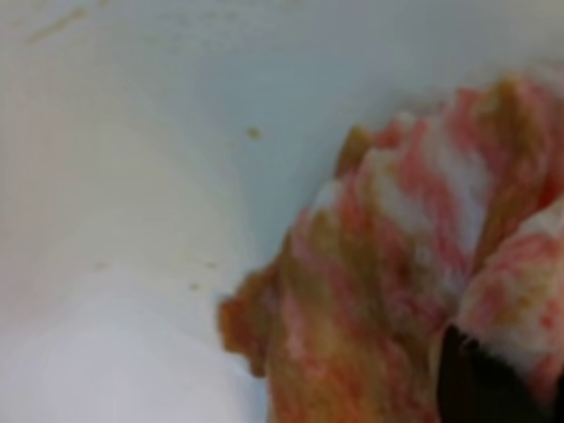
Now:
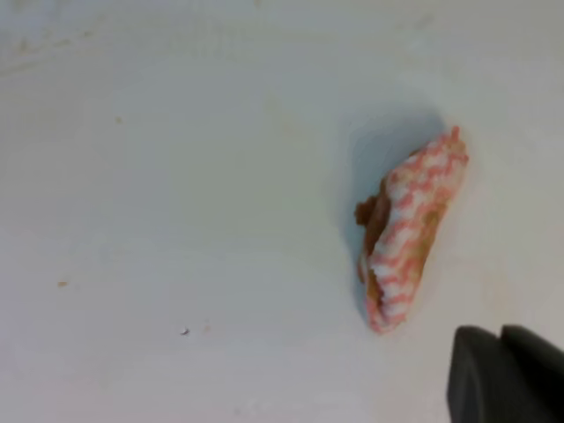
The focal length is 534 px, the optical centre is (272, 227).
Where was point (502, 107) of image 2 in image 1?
out of view
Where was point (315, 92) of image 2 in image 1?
out of view
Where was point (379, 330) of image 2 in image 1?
out of view
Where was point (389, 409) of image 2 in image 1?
out of view
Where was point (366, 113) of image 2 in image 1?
out of view
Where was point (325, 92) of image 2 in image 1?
out of view
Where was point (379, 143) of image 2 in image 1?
out of view
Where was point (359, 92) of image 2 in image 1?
out of view
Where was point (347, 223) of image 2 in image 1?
out of view
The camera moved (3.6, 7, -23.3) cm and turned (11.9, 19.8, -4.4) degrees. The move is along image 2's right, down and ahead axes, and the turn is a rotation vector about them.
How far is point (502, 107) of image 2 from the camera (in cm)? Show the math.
In image 1: out of view, so can't triangulate
Depth ~ 38.3 cm
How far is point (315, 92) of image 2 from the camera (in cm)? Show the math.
In image 1: out of view, so can't triangulate
Depth ~ 38.3 cm
